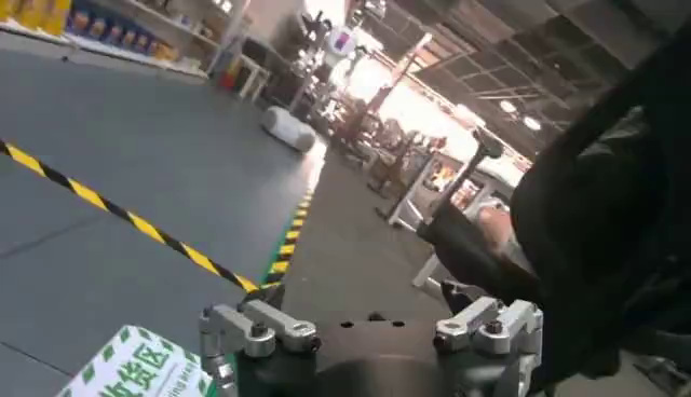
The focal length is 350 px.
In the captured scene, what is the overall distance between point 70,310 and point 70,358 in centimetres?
10.3

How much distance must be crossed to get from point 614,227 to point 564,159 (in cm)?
12.2

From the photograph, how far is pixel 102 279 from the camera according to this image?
0.700 metres

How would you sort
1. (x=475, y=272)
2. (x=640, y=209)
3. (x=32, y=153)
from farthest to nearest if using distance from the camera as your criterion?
(x=32, y=153) → (x=475, y=272) → (x=640, y=209)

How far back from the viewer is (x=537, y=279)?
0.578 meters

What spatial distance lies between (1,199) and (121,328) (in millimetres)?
410

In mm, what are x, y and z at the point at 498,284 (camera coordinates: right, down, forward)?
(269, 144, 628)

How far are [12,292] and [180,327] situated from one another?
274 millimetres

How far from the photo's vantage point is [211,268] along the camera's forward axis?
95.3 cm

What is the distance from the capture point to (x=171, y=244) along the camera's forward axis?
0.939 metres

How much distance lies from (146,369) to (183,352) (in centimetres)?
7.8

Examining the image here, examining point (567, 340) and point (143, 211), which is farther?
point (143, 211)

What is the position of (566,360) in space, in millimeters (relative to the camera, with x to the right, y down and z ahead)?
(333, 240, 531)

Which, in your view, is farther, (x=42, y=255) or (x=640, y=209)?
(x=42, y=255)

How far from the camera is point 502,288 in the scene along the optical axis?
0.624 m

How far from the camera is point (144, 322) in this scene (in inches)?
26.45

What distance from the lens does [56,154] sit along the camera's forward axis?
3.266 feet

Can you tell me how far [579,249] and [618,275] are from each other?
0.058m

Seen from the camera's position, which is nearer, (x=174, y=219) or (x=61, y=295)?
(x=61, y=295)

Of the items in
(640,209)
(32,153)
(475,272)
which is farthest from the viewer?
(32,153)

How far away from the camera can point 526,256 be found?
1.852 feet

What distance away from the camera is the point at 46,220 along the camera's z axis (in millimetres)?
751

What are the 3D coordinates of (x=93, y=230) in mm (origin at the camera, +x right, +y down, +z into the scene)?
(-591, 62, 808)
